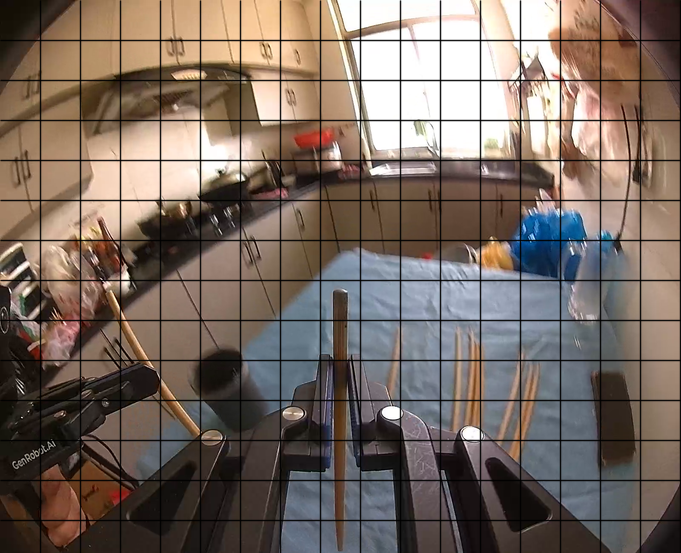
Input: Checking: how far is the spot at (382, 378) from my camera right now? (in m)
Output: roughly 0.37 m
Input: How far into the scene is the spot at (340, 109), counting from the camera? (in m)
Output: roughly 1.78 m
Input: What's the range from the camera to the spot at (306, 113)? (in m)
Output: roughly 1.72 m
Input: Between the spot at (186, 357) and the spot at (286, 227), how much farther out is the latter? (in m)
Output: roughly 0.46 m
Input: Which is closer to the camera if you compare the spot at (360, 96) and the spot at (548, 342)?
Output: the spot at (548, 342)
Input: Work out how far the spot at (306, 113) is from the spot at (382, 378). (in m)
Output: roughly 2.09 m
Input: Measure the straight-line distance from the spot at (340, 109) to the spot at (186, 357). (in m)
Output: roughly 2.09 m
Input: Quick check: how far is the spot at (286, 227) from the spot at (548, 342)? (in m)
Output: roughly 1.34 m
